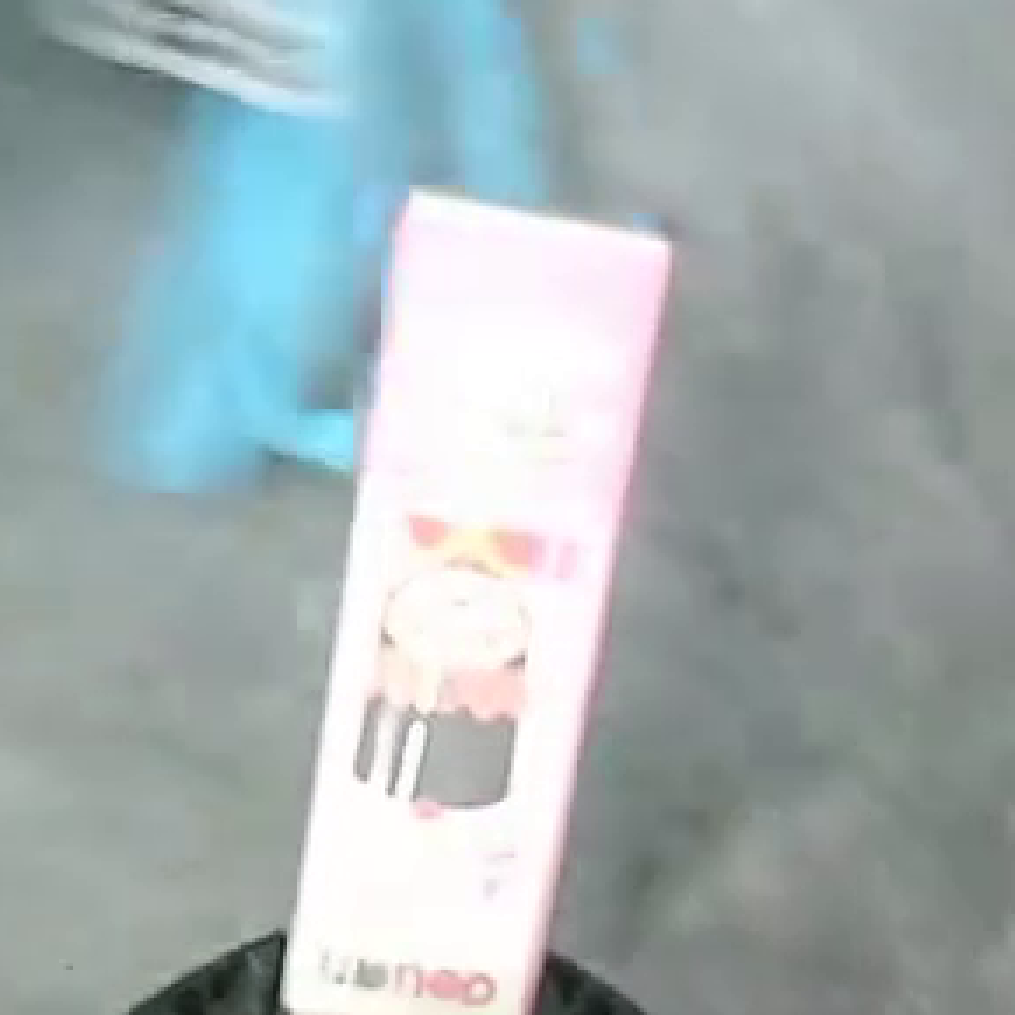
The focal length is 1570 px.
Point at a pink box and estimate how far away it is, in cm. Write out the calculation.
Location: (523, 316)
Endpoints: (334, 654), (590, 697)
Size in pixels = sqrt((590 - 334)**2 + (697 - 654)**2) = 260 px
Real size ~ 1.9 cm
Distance = focal length * real size / size in pixels = 1570 * 1.9 / 260 = 11.5 cm
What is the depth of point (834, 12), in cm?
20.8
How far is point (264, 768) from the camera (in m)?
0.203
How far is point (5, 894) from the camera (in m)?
0.197
